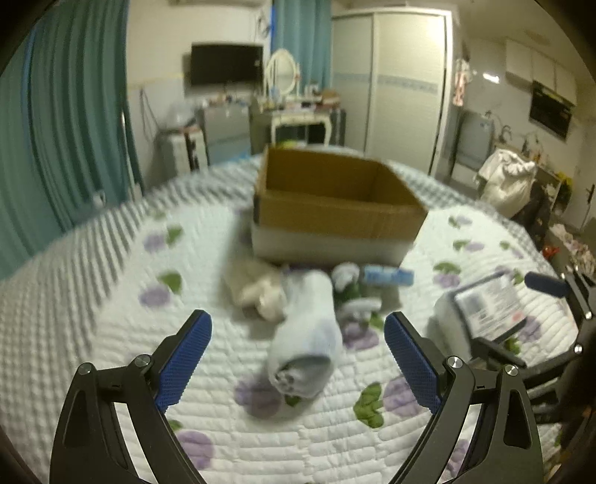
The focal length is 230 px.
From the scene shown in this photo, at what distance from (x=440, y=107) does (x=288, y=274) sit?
230.3cm

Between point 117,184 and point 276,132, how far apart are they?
1.529 metres

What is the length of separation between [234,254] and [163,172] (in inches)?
73.82

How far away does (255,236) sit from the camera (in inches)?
10.15

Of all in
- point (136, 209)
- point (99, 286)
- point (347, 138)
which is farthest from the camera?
point (347, 138)

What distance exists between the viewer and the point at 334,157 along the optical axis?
374mm

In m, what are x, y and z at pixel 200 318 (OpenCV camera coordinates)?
(-0.044, 0.031, 0.098)

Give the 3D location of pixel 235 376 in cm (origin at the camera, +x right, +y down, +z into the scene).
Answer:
(-5.9, 12.4, 19.7)

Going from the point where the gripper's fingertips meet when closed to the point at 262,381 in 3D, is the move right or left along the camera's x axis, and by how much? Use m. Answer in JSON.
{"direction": "left", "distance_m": 0.032}

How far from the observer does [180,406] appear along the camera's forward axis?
0.165 m

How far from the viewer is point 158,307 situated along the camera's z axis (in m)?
0.237

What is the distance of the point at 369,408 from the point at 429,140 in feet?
7.744

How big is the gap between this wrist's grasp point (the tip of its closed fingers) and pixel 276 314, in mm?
98

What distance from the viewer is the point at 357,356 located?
214 millimetres

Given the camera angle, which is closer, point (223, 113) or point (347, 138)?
point (223, 113)

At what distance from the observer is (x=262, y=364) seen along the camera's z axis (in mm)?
208

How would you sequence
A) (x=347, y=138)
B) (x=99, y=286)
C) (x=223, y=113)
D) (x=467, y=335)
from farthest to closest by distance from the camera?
(x=347, y=138) → (x=223, y=113) → (x=99, y=286) → (x=467, y=335)

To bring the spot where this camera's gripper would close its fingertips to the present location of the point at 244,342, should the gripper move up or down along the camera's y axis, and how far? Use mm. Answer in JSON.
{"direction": "down", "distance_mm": 61}

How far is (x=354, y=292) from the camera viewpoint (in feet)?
0.788

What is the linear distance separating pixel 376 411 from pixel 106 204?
1659mm

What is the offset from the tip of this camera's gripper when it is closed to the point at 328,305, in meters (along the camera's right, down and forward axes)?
(0.032, 0.018, 0.085)

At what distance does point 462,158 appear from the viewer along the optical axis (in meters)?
2.365

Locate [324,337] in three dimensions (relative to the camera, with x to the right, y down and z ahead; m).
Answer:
(0.023, 0.068, 0.171)

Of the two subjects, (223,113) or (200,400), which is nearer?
(200,400)

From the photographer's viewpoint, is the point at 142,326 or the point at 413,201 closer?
the point at 142,326

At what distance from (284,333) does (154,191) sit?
1.459 feet

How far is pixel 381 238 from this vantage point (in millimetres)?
263
